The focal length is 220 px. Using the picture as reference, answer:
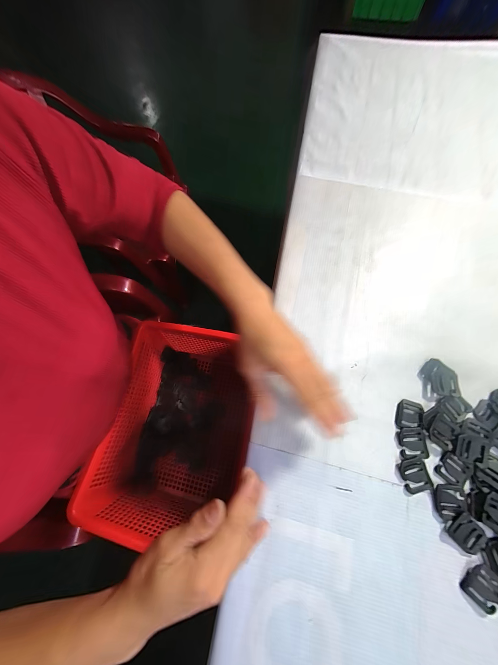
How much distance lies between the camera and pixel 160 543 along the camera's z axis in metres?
0.185

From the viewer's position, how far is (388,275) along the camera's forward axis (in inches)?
13.28

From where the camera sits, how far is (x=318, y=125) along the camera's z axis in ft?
1.410

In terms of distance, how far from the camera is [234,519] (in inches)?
7.72

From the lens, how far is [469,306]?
328 millimetres

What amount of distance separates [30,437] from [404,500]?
36.2 cm

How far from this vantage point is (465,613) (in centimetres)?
22.3

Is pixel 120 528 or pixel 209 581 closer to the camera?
pixel 209 581

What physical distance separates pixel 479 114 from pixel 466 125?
38 millimetres

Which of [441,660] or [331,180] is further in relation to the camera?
[331,180]

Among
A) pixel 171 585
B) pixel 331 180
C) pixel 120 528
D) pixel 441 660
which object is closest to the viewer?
pixel 171 585

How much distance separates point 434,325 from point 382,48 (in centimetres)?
67.7

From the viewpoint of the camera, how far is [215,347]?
16.34 inches

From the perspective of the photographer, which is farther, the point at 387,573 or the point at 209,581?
the point at 387,573

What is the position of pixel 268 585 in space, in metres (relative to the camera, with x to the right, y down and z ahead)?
(0.020, 0.261, 0.233)

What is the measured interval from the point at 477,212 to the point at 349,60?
470 mm

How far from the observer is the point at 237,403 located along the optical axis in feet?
1.384

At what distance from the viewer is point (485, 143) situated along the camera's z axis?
0.421m

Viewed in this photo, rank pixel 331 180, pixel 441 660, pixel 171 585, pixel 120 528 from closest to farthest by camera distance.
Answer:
pixel 171 585 < pixel 441 660 < pixel 120 528 < pixel 331 180

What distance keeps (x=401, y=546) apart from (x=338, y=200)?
18.32 inches

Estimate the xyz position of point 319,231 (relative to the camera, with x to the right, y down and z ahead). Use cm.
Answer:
(11.0, -15.9, 35.3)

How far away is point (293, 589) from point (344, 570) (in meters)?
0.057

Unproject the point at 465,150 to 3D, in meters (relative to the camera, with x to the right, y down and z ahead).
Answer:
(0.406, -0.340, 0.422)
